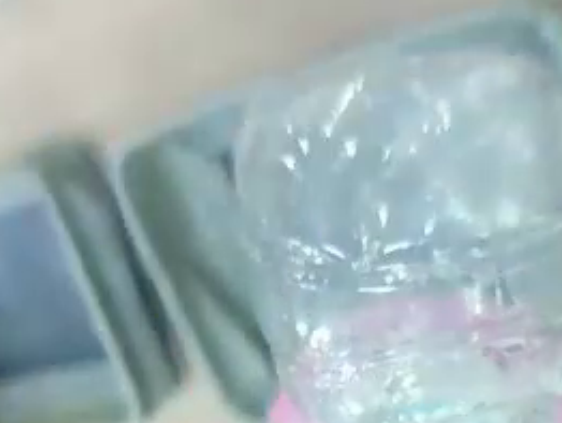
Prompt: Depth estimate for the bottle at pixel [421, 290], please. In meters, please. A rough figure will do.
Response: 0.09 m, roughly.

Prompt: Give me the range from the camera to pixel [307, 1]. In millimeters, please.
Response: Depth: 504 mm.

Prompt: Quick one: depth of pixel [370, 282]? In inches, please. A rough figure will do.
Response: About 3 in.

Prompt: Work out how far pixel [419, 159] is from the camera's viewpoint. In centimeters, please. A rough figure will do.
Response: Depth: 9 cm.

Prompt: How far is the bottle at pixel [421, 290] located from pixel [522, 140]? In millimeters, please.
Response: About 21 mm.

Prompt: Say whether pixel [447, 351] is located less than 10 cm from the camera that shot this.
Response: Yes

